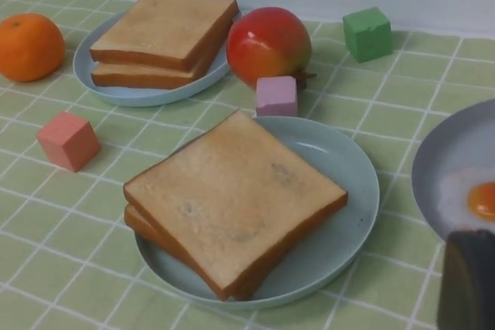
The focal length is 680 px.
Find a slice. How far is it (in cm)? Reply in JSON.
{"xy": [232, 197], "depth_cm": 48.2}
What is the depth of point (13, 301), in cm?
50.8
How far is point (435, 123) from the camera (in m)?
0.566
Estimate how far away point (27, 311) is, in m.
0.499
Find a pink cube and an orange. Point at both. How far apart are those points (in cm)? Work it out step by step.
Pink cube: at (68, 140), depth ~ 59.4 cm
Orange: at (27, 46), depth ~ 71.1 cm
Offset across the image ~ 11.7 cm
Depth offset = 71.1 - 59.4 = 11.7 cm
Distance = sqrt(offset across the image**2 + depth offset**2) = sqrt(11.7**2 + 11.7**2) = 16.5 cm
